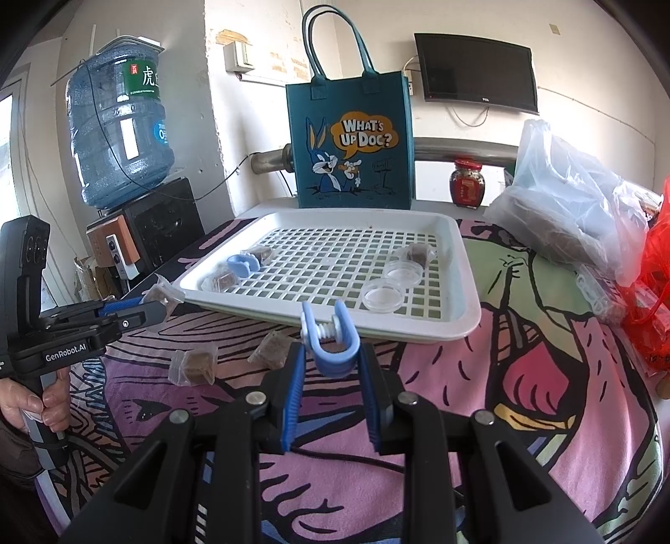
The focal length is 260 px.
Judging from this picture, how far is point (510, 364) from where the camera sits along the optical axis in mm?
163

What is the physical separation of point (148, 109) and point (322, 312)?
23.24 inches

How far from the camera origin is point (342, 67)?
1201mm

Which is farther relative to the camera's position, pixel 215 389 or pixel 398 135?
pixel 398 135

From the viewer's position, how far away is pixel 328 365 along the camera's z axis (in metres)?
0.110

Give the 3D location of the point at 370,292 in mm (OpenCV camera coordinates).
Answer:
(38, 9, 249)

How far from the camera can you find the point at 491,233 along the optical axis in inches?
14.15

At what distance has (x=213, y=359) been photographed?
0.196m

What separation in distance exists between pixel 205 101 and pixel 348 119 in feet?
1.157

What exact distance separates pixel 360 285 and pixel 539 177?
35.5 cm

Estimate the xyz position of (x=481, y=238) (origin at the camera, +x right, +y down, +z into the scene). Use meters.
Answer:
(0.234, -0.069, 0.348)

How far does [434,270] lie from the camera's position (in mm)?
273

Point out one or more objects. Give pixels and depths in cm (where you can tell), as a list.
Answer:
- blue clip (331,340): 12.3 cm
- water dispenser (121,138)

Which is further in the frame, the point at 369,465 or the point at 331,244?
the point at 331,244

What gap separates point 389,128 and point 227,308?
1.443 ft

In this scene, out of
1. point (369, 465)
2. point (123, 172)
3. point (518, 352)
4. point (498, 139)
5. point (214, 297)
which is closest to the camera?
point (369, 465)

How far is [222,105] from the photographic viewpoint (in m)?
0.480

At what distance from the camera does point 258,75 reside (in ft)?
1.829
